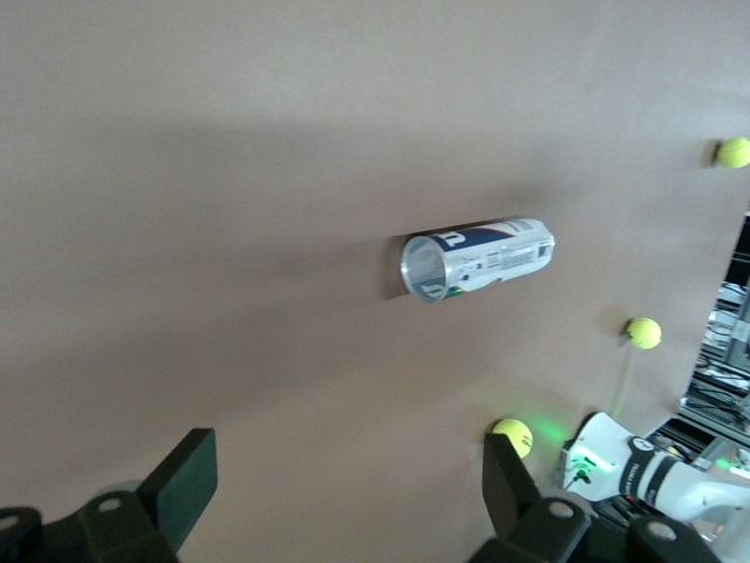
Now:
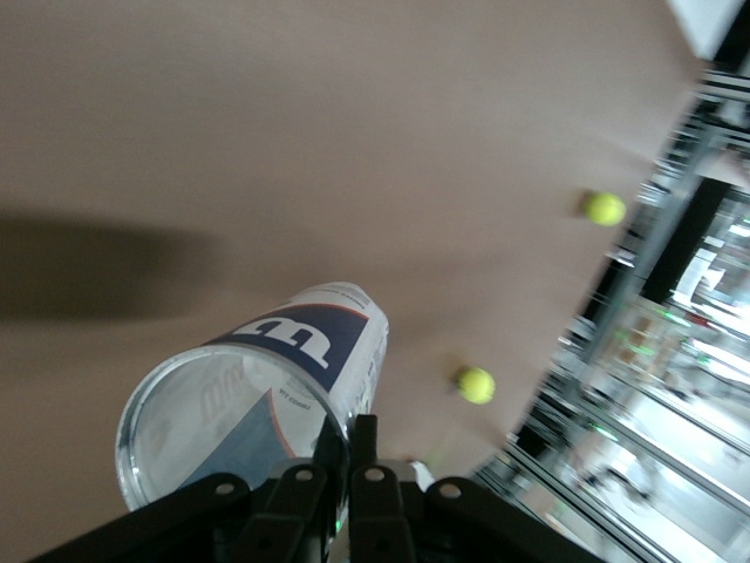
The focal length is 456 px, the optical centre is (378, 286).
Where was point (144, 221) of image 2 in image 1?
[435, 208]
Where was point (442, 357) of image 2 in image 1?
[612, 308]
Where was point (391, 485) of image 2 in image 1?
on the gripper
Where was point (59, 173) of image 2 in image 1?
[402, 183]
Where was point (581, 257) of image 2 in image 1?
[723, 206]
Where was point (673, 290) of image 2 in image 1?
out of view
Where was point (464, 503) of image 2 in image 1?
on the gripper
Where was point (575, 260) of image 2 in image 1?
[718, 210]
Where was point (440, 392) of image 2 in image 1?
[613, 344]
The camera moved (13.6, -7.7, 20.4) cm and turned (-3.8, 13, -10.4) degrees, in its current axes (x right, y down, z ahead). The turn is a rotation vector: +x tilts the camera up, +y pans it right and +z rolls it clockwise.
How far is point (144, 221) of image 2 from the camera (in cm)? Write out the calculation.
Match in image 1: (435, 208)
Lens distortion: small
Corrected for the turn = (435, 208) rotated by (3.8, -13, 10.4) degrees = (348, 179)
Shift in x = 348 - 144 = 204 px
Pixels from centre = 348 - 378 = -30 px
Depth = (focal length * move right - pixels from centre * move ahead) / shift = (456 * 13.6 - (-30) * 20.4) / 204 = (6201.6 - (-612)) / 204 = 6813.6 / 204 = 33.4 cm
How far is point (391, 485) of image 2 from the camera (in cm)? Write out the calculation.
Match in image 1: it moves with the camera, so can't triangulate
Depth: about 11.6 cm
